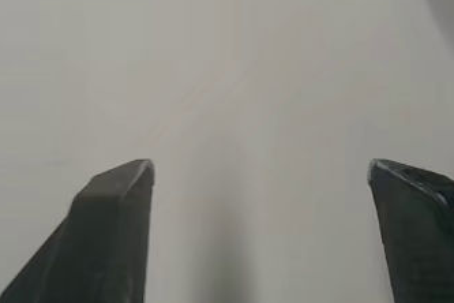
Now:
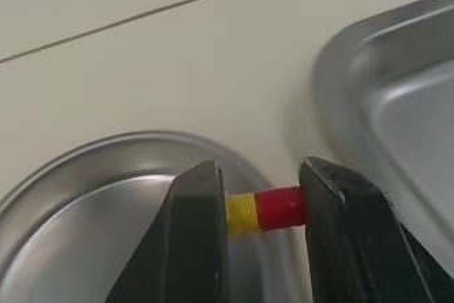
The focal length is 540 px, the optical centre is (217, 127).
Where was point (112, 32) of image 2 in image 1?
out of view
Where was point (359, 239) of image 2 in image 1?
on the gripper
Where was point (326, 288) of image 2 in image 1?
on the gripper
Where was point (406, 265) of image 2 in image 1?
on the gripper
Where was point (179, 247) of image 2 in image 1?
on the gripper
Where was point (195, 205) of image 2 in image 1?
on the gripper
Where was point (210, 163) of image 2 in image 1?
on the gripper
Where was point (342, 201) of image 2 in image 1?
on the gripper
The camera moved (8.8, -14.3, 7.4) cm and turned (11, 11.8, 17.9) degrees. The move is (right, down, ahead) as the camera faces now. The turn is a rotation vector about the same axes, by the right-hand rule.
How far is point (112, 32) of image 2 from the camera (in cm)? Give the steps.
Match in image 1: out of view, so can't triangulate
Estimated depth ≈ 27.9 cm
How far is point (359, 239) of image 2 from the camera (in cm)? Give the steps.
Match in image 1: it moves with the camera, so can't triangulate
Estimated depth ≈ 7.1 cm
